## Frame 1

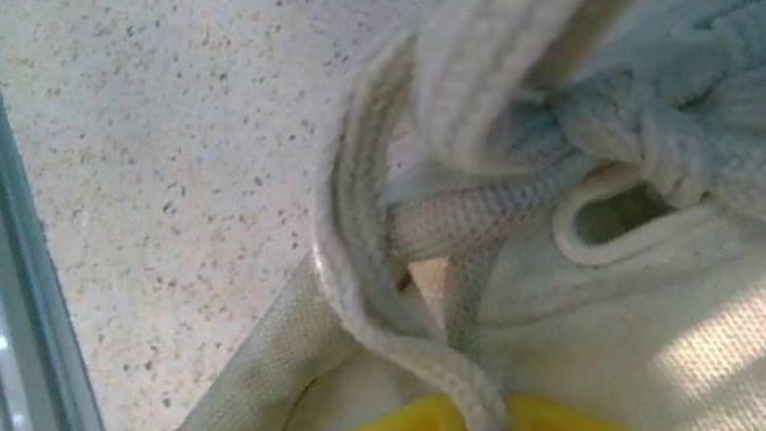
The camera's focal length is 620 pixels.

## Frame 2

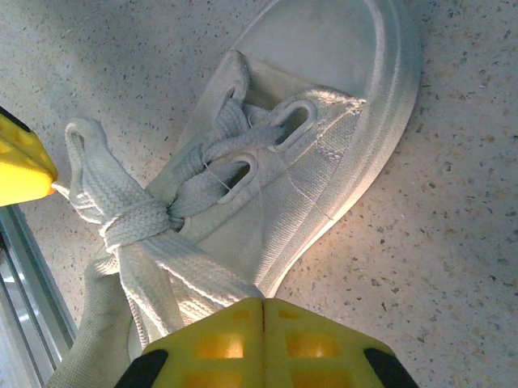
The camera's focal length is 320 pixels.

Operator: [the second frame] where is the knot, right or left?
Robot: Left
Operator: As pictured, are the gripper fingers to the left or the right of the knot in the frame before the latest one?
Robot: Left
